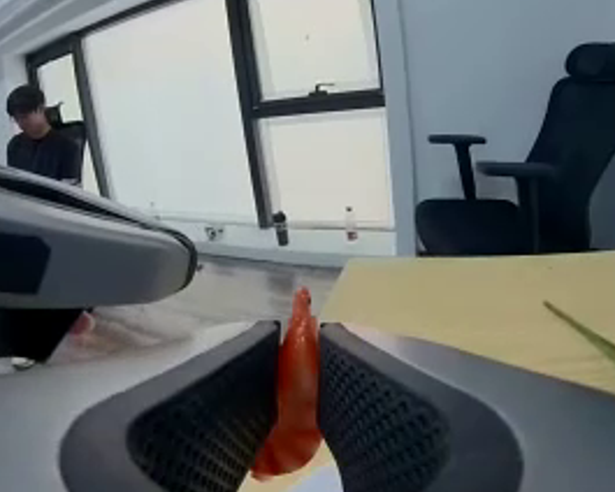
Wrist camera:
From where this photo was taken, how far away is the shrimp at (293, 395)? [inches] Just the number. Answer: 4.3
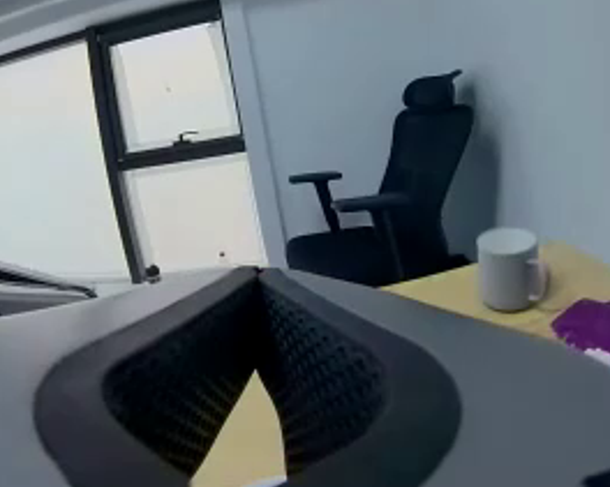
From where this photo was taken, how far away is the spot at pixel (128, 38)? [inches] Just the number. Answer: 66.4
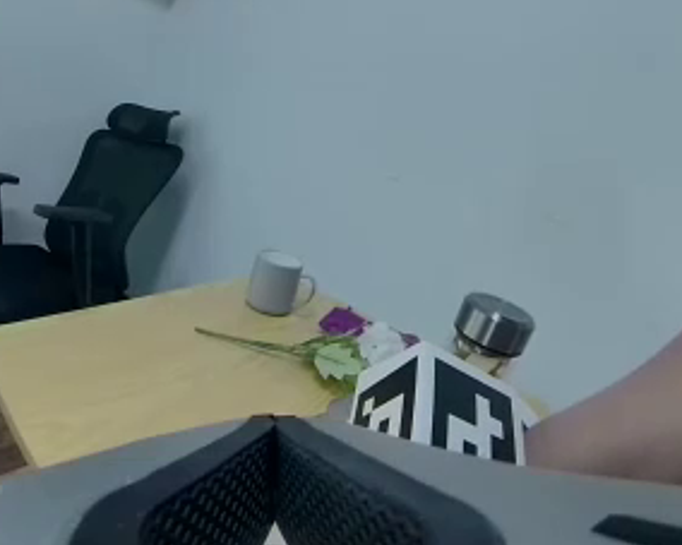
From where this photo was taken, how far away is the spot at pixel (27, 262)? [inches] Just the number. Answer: 39.7
